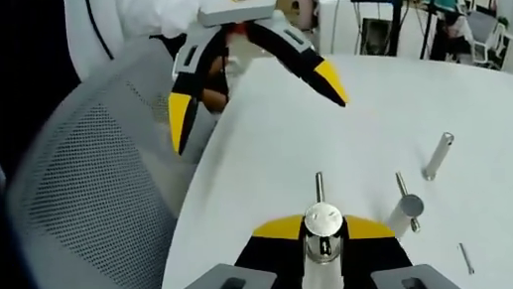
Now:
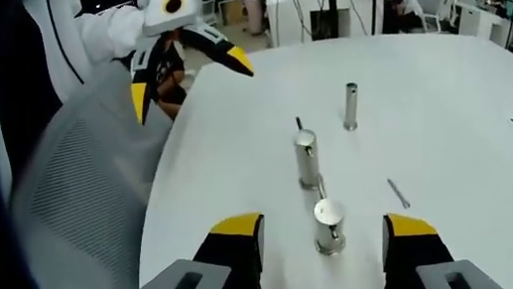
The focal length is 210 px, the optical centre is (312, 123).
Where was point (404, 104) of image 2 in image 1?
[475, 154]
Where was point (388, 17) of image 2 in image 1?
[438, 38]
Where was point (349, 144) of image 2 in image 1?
[427, 196]
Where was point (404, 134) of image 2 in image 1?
[476, 191]
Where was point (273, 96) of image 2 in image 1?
[341, 118]
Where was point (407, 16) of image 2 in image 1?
[456, 40]
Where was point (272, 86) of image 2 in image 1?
hidden
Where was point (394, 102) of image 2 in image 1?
[467, 150]
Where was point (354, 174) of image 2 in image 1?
[430, 233]
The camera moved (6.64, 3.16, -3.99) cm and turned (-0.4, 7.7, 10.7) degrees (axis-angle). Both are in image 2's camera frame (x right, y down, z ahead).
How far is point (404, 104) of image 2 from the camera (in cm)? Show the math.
In image 1: (475, 154)
Lens distortion: too large to triangulate
Depth by eye ≈ 31.0 cm
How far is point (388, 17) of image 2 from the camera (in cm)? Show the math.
In image 1: (438, 38)
Lens distortion: too large to triangulate
Depth by eye ≈ 204.7 cm
